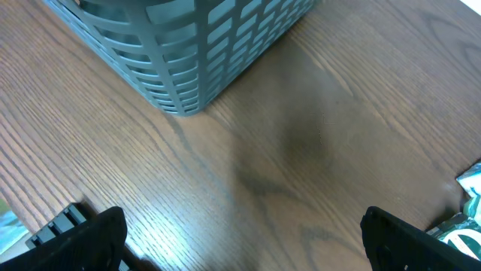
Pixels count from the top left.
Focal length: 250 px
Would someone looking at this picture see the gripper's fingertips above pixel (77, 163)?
No.

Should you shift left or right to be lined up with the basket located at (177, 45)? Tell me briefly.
Going by the photo, left.

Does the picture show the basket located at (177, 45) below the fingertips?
No.

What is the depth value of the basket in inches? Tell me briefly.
Close to 6 inches.

